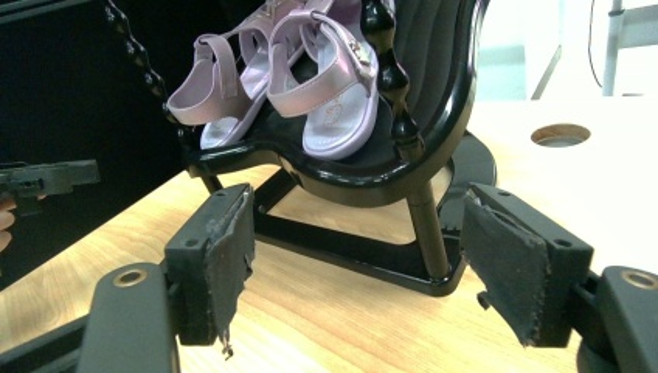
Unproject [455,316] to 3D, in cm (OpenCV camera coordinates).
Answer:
(8.2, 8.4, 21.5)

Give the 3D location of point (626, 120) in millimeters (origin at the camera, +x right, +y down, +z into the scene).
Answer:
(285, -62, 320)

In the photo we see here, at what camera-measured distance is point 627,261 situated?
8.17 inches

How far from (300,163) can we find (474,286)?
14.4 centimetres

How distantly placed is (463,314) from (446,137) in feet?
0.38

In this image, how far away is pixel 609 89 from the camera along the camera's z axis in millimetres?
1379

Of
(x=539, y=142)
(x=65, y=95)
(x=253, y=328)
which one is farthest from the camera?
(x=65, y=95)

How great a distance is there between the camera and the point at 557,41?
187.5 cm

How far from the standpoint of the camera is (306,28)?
0.877ft

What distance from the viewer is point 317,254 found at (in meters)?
0.30

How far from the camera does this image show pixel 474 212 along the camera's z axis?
0.09 metres

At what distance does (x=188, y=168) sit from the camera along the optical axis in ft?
1.04

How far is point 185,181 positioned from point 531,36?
1.57 meters

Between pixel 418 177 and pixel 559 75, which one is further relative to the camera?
pixel 559 75

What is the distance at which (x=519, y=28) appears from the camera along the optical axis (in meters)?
1.39

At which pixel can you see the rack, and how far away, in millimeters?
(435, 117), 187 millimeters

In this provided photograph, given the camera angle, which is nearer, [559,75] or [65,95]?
[65,95]

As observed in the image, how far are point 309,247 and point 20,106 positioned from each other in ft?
3.50
